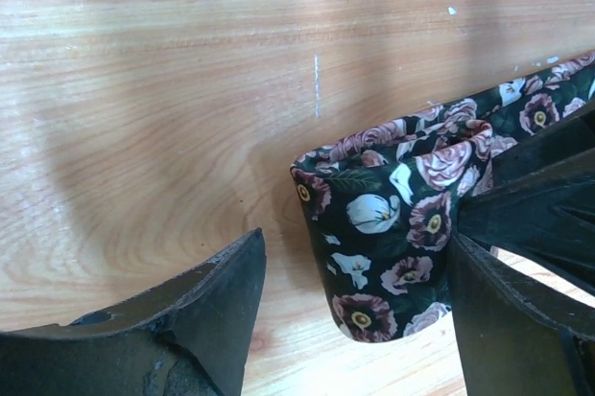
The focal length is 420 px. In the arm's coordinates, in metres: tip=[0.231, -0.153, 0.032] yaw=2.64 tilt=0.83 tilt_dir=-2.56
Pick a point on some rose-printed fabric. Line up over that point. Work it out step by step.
Rose-printed fabric: at (384, 182)
Where the gripper would land: (355, 240)
Offset right in the picture ≈ -0.002 m
Offset up in the picture ≈ 0.024 m
Picture right, in the arm's axes = (cos(yaw), sin(yaw)) = (cos(2.64), sin(2.64)) = (-0.877, 0.481)
Picture up, in the arm's axes = (-sin(yaw), cos(yaw)) = (-0.481, -0.877)
Move = offset right × picture right + offset up × picture up = -0.002 × (-0.877, 0.481) + 0.024 × (-0.481, -0.877) = (-0.010, -0.022) m
Goal = tip + move = (0.231, -0.153) + (-0.010, -0.022) = (0.221, -0.175) m
Distance to move = √((-0.010)² + (-0.022)²) = 0.024 m
Lined up before moving (within 0.02 m)? 0.024 ≥ 0.02, so no
